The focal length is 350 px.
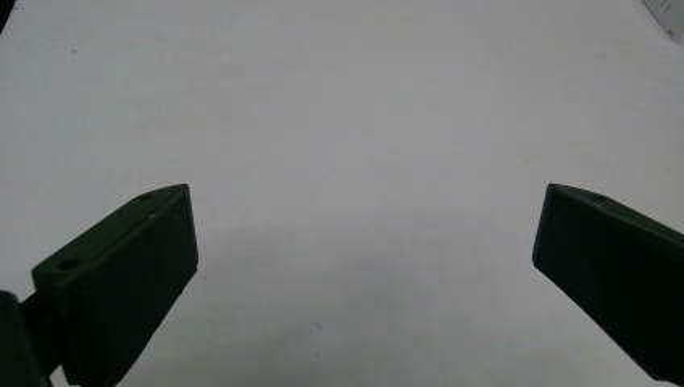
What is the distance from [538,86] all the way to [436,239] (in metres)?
0.154

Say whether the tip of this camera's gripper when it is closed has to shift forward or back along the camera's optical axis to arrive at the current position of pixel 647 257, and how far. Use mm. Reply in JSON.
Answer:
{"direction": "back", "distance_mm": 43}

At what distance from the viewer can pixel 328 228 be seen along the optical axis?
151 millimetres

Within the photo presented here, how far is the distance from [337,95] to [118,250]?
6.42 inches

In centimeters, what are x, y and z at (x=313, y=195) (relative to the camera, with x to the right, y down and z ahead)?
(-1.3, 0.1, 16.1)

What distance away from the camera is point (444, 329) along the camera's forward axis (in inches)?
5.14

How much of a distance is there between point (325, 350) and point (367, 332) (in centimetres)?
1.6

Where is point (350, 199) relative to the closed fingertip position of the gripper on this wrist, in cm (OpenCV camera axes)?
(-0.6, 0.1, 5.0)

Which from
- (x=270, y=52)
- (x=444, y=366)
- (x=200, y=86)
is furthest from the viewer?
(x=270, y=52)

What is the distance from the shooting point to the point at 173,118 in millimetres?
179

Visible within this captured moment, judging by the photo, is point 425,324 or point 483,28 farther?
point 483,28

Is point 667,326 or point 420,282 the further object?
point 420,282

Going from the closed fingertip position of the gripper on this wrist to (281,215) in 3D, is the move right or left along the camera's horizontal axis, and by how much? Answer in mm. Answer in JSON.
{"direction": "left", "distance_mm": 36}

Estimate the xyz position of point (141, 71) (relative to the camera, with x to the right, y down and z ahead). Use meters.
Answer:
(-0.115, -0.070, 0.198)

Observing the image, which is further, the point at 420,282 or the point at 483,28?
the point at 483,28

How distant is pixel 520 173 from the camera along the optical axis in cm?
18.4

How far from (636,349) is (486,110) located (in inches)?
6.57

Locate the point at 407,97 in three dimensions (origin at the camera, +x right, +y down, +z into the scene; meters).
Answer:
(0.039, -0.058, 0.212)

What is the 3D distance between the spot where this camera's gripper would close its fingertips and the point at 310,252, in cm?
4.5

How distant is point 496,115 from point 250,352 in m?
0.186

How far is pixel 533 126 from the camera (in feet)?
0.687

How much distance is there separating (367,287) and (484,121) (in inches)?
5.08

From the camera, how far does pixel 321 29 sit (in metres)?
0.247

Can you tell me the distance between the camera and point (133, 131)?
0.171m

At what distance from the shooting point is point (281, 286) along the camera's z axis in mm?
134

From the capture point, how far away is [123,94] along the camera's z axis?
186 millimetres

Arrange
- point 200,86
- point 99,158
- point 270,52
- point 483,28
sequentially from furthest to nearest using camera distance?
point 483,28 > point 270,52 > point 200,86 > point 99,158
